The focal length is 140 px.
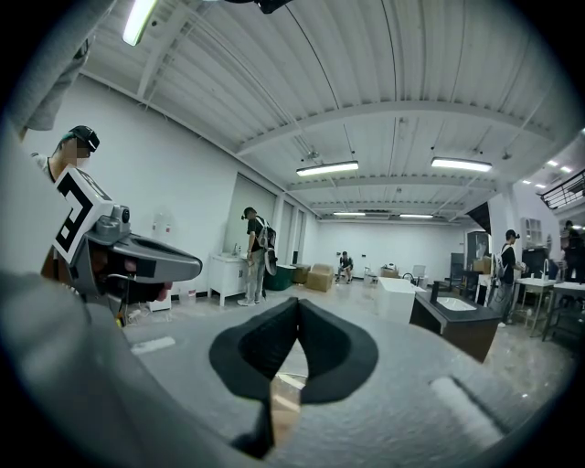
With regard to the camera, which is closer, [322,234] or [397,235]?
[397,235]

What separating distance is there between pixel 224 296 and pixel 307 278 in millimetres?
2525

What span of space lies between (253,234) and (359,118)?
235.0 centimetres

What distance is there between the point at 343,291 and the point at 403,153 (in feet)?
12.836

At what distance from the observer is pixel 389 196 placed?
3.866 metres

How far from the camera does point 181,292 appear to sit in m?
1.678

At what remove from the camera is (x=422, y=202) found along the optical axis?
3.706 meters

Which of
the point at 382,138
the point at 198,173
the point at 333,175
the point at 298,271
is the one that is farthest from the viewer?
the point at 298,271

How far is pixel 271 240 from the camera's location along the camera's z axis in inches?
98.70

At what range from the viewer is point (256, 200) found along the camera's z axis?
3.587 metres

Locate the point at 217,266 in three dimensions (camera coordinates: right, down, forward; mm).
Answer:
(-1377, 723, 2179)

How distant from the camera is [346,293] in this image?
358.4 centimetres

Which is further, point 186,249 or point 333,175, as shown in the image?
point 333,175

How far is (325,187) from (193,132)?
331.9 centimetres

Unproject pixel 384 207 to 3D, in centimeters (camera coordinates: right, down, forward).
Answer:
(316.8, -62.3, 436.6)

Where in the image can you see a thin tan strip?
(286,393)

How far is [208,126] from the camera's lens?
1.901 m

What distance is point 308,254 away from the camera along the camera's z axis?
5704 millimetres
